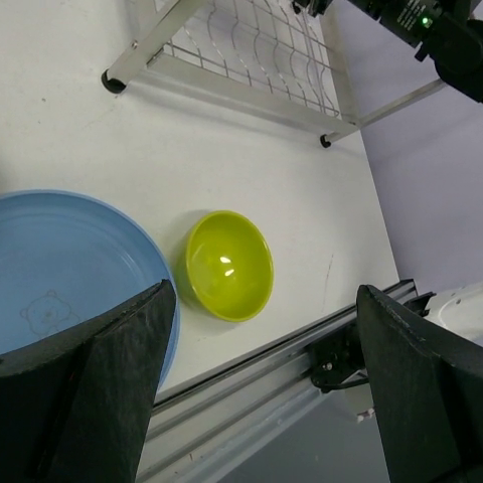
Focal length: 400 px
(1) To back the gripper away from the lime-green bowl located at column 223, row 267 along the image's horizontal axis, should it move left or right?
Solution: Right.
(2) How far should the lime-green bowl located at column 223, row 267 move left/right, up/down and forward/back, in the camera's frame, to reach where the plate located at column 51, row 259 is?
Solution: 124 millimetres to the left, 13 millimetres up and 117 millimetres back.
